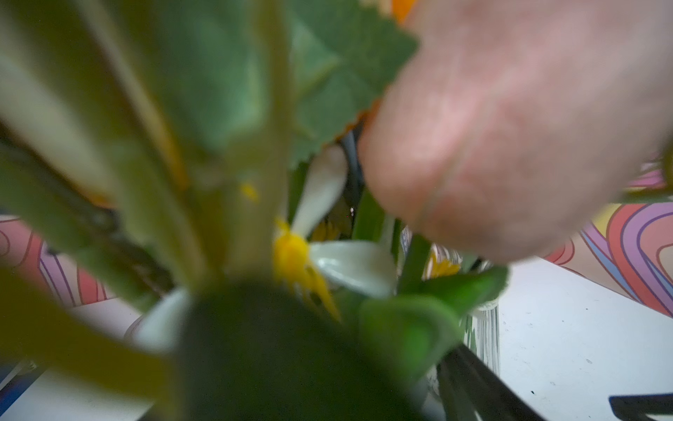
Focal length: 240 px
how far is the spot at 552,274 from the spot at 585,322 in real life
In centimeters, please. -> My estimate is 13.8 centimeters.
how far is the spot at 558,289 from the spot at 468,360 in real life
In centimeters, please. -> My estimate is 55.2 centimeters.
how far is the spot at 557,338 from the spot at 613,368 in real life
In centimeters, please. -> My estimate is 5.8 centimeters.
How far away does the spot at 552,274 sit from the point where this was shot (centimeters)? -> About 50.0 centimeters.
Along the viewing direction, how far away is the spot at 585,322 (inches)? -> It's 15.0 inches away.
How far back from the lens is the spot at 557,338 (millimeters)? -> Roughly 359 millimeters from the viewpoint.
